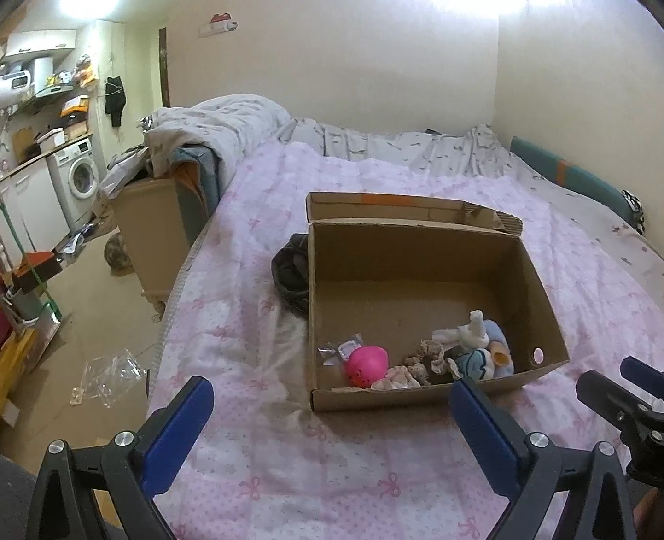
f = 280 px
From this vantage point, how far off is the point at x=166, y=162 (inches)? 19 in
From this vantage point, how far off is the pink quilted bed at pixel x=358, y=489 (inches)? 8 in
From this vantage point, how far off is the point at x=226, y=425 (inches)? 10 in
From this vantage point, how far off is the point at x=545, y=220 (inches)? 27 in
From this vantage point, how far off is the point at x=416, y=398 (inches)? 9 in
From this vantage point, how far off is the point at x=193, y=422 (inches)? 3 in
